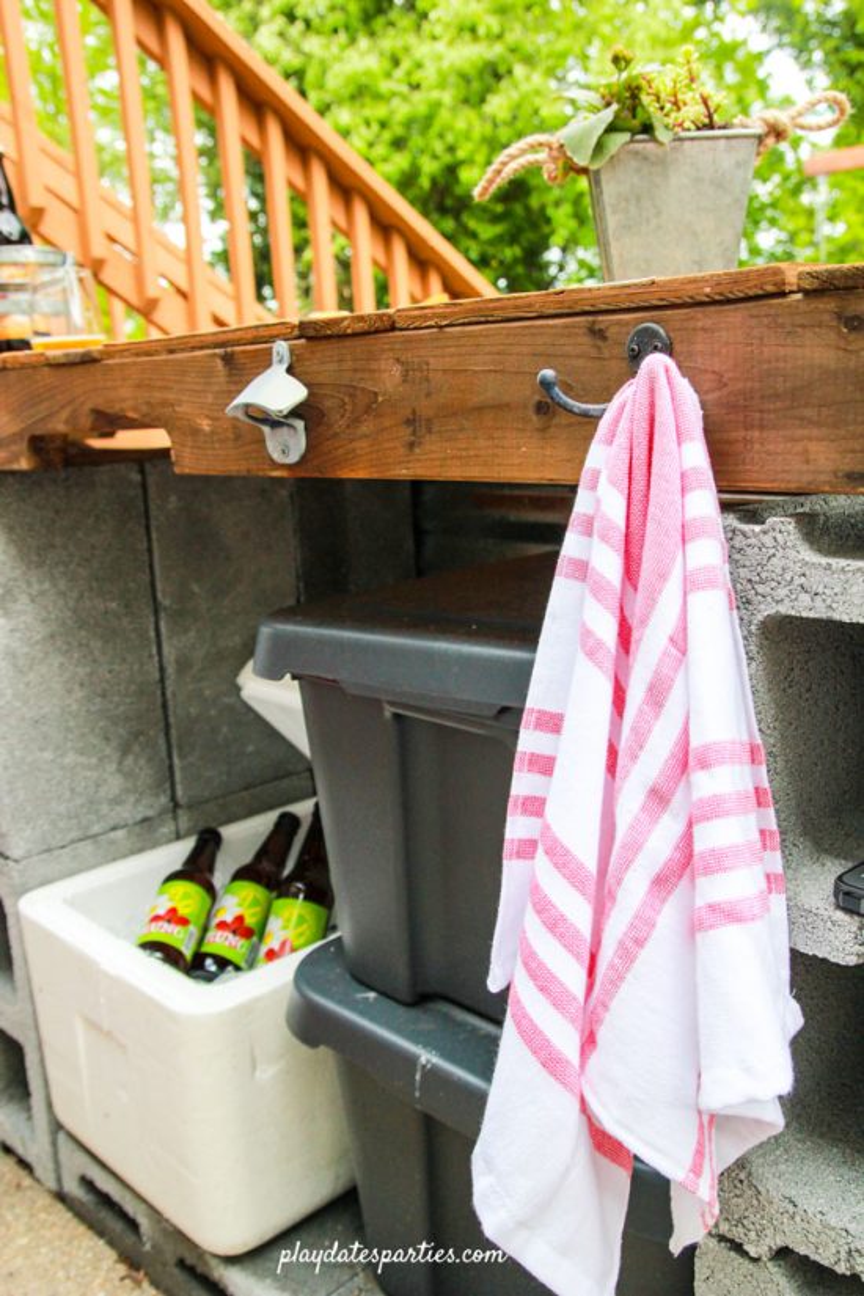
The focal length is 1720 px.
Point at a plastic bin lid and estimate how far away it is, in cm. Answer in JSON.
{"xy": [426, 1056], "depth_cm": 142.8}
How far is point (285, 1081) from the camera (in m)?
1.60
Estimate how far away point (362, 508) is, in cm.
199.5
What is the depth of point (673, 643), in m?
1.14
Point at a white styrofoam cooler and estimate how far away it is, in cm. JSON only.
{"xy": [181, 1059], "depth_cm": 155.8}
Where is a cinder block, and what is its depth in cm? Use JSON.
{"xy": [217, 622], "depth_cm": 189.7}
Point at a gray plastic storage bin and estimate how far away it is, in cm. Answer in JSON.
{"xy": [415, 761], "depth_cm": 144.9}
